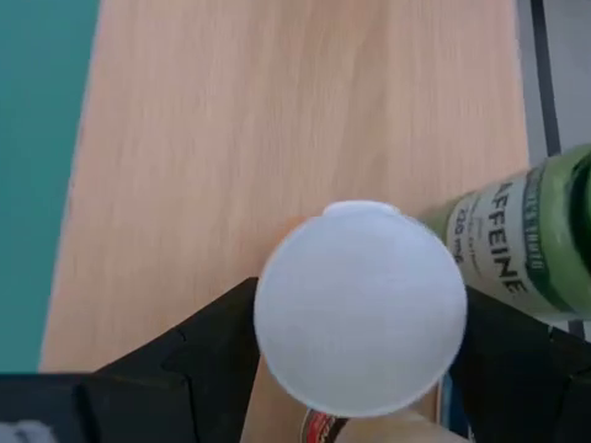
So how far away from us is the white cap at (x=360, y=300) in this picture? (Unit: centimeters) about 8.1 cm
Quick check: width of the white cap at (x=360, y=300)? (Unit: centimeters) about 4.3 cm
